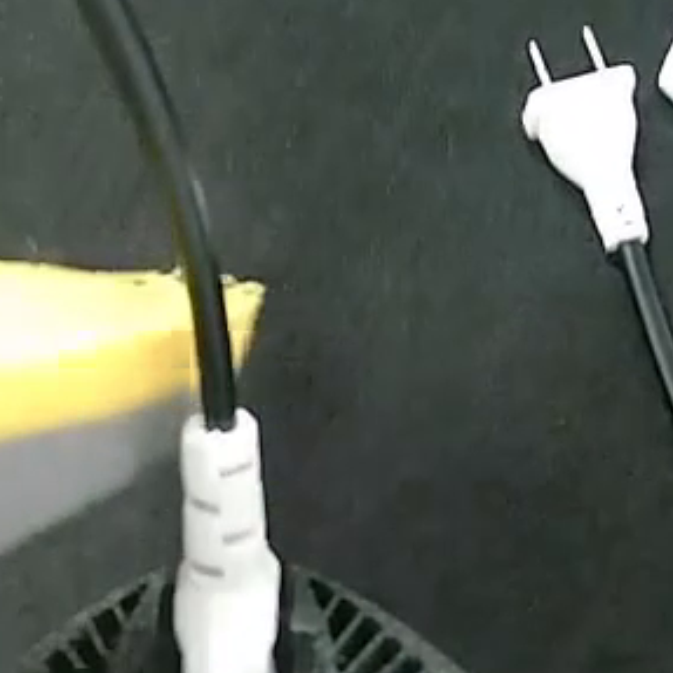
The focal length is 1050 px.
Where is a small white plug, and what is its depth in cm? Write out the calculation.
Location: (585, 123)
Endpoints: (542, 145), (635, 137)
Span in pixels = √((635 - 542)² + (145 - 137)²) = 93 px
True span ≈ 2.1 cm
Depth = focal length × true span / span in pixels = 1050 × 2.1 / 93 = 23.7 cm
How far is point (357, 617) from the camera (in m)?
0.123
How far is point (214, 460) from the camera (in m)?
0.114
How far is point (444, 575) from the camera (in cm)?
21.0
